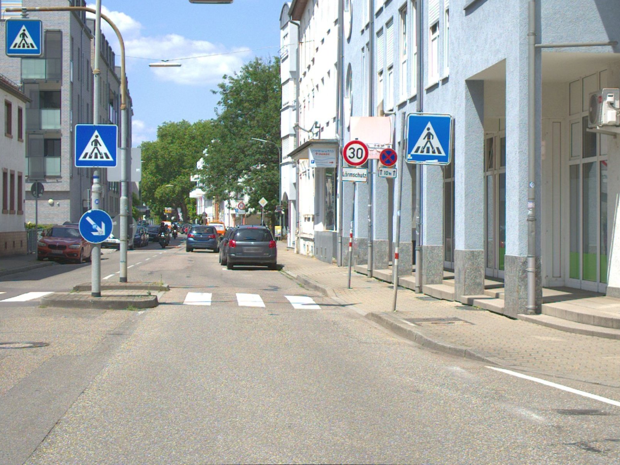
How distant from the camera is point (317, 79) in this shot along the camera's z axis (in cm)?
5923

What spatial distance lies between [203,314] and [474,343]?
22.8ft

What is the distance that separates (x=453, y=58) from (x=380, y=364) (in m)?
12.0

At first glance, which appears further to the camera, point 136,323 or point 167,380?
point 136,323

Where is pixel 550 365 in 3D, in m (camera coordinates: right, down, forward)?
(2.65, 1.46, 14.67)

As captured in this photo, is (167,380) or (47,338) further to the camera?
(47,338)

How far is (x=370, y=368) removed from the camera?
47.4ft

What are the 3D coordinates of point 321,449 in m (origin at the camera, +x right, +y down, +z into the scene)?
(0.08, 1.49, 9.16)

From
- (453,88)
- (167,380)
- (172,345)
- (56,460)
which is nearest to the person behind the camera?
(56,460)

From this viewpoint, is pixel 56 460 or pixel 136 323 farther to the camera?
pixel 136 323

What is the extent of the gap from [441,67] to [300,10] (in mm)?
39728

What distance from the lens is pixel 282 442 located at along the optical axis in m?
9.33

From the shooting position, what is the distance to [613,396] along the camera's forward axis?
1235 centimetres

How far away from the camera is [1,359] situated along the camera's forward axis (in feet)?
48.4

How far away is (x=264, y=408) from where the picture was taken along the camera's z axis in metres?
11.1

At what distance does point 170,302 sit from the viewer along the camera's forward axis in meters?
25.2

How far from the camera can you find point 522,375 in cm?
1426

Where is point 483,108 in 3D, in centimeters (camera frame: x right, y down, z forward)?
(306, -218, 2344)

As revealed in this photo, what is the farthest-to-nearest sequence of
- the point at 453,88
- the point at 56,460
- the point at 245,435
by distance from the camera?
the point at 453,88, the point at 245,435, the point at 56,460

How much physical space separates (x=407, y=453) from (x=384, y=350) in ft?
25.1

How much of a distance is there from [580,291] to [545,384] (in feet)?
33.4

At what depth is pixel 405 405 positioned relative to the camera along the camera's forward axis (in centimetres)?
1145

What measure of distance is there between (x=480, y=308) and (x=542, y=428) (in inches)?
496
